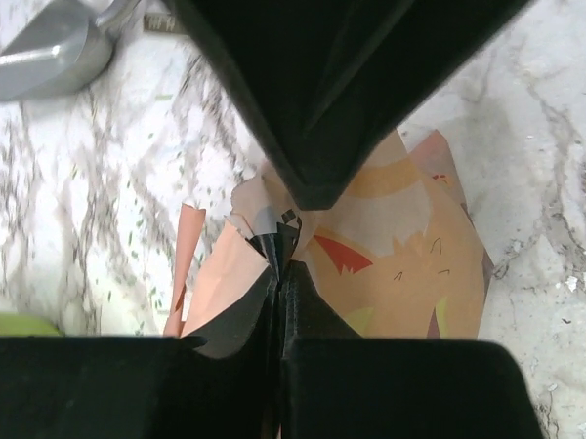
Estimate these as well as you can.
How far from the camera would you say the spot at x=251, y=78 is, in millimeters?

The camera is 76 millimeters from the spot at x=251, y=78.

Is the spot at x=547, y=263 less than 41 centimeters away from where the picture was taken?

yes

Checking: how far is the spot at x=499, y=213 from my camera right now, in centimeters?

25.0 centimeters from the camera.

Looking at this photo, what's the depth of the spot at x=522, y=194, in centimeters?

The depth is 24.5 centimeters.

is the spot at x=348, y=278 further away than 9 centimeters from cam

yes

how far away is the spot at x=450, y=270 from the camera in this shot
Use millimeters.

Around 186 millimeters.

